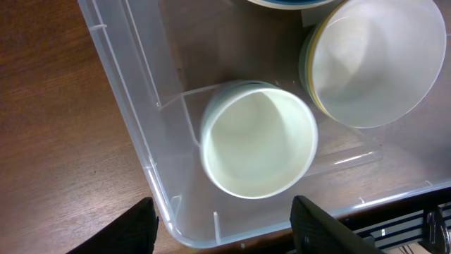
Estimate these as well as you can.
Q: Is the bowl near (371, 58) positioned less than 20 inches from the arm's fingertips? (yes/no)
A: Yes.
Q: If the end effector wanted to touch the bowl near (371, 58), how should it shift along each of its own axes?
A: 6.3 inches right, 1.2 inches up, 7.4 inches forward.
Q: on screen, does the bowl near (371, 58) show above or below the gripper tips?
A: Above.
